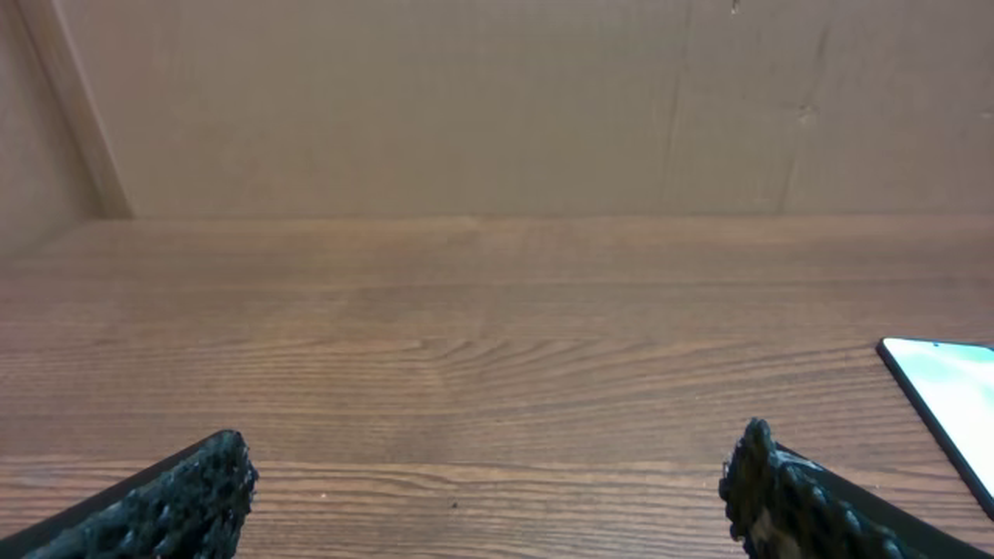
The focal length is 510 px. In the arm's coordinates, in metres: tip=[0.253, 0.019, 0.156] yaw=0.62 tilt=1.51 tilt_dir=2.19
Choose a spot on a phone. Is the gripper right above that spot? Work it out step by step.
Phone: pixel (943, 371)
Spot straight below the gripper: below the picture
Offset right in the picture ≈ 0.308 m
Offset up in the picture ≈ 0.204 m
Picture right, in the arm's axes = (cos(yaw), sin(yaw)) = (cos(0.62), sin(0.62)) = (0.814, 0.581)
Picture up, in the arm's axes = (-sin(yaw), cos(yaw)) = (-0.581, 0.814)
Move = offset right * picture right + offset up * picture up = 0.308 * (0.814, 0.581) + 0.204 * (-0.581, 0.814) = (0.132, 0.345) m
Target = tip + move = (0.253, 0.019) + (0.132, 0.345) = (0.385, 0.364) m
Distance to move = sqrt(0.132^2 + 0.345^2) = 0.369 m
Lined up (within 0.02 m)? 0.369 >= 0.02, so no
